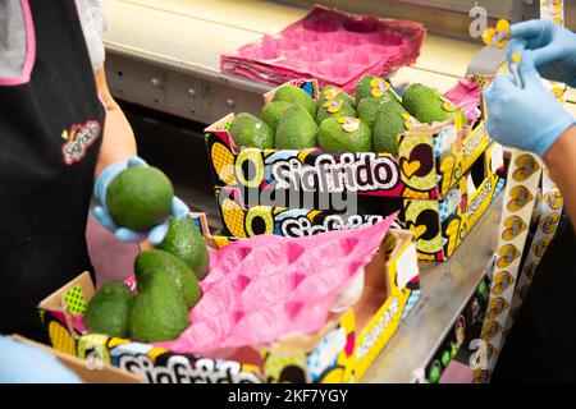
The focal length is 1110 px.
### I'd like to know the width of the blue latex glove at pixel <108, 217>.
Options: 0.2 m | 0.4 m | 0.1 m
0.1 m

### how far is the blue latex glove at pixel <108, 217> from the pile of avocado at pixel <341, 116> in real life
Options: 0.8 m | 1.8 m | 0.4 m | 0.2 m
0.4 m

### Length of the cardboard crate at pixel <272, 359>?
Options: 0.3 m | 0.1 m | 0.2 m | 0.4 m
0.4 m

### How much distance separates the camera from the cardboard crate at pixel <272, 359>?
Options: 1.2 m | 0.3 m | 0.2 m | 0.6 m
1.2 m

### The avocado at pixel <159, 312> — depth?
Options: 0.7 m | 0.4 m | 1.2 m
1.2 m

